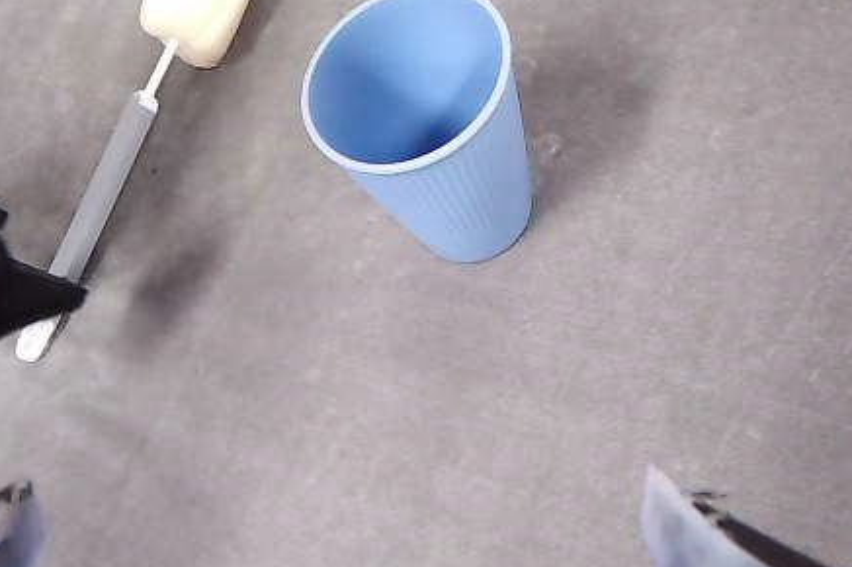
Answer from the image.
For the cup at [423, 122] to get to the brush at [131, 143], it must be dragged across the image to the left.
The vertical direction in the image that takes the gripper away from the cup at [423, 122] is down.
